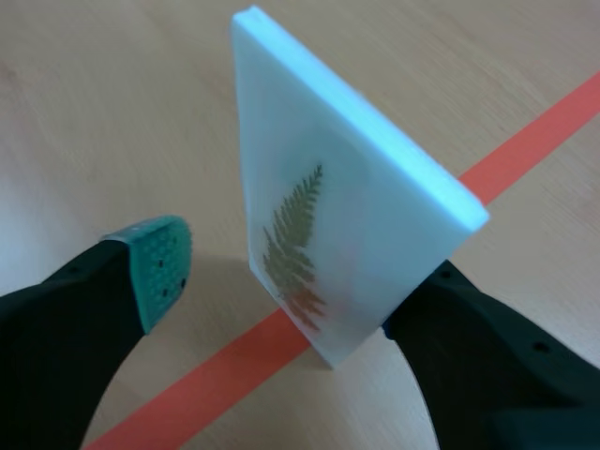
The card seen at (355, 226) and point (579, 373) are 2 inches apart.
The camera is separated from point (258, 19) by 3 inches.
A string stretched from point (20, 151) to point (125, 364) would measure 5 inches.
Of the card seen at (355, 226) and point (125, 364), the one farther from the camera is point (125, 364).
